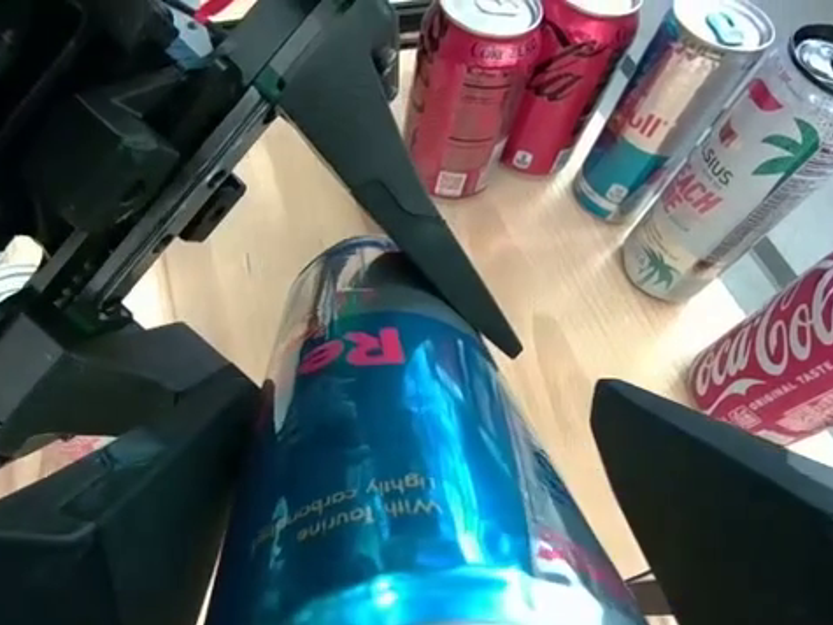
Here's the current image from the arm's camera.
Question: From the camera's view, if a tape measure were pulled out from the blue Red Bull can at [712, 35] to reach the gripper, which way would it extend, right or left?
Options: right | left
Answer: left

Question: Would pushing the blue Red Bull can at [712, 35] toward the gripper mean moving it leftward in the camera's view?
Options: yes | no
Answer: yes

